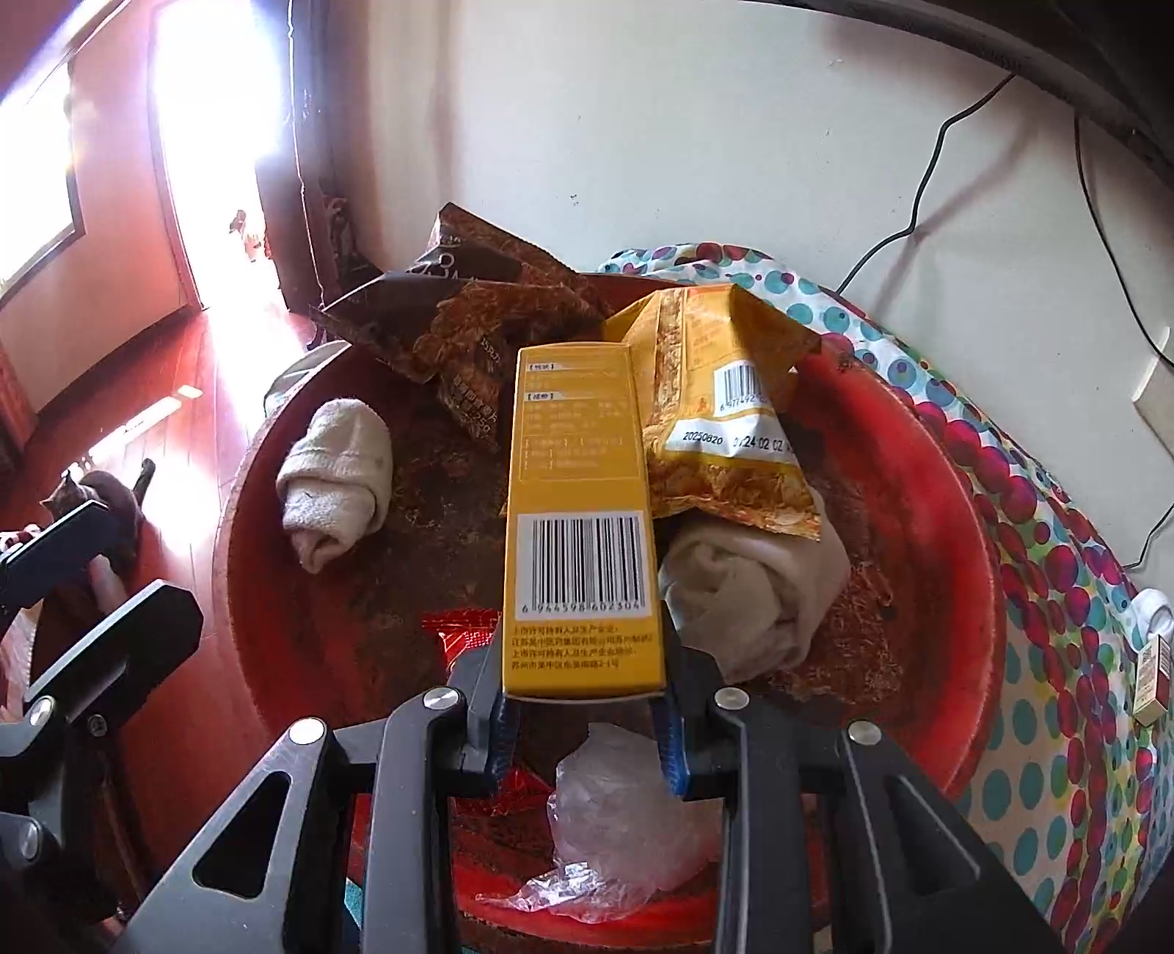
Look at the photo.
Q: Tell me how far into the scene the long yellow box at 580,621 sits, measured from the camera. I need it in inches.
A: 3.1 inches
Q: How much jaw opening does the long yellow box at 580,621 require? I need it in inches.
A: 1.1 inches
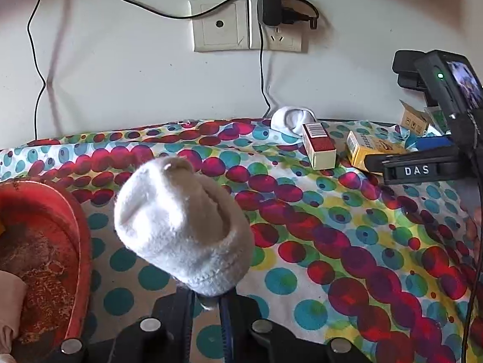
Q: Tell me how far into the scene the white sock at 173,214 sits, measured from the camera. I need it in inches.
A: 3.2 inches
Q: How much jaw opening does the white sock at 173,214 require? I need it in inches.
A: 1.5 inches
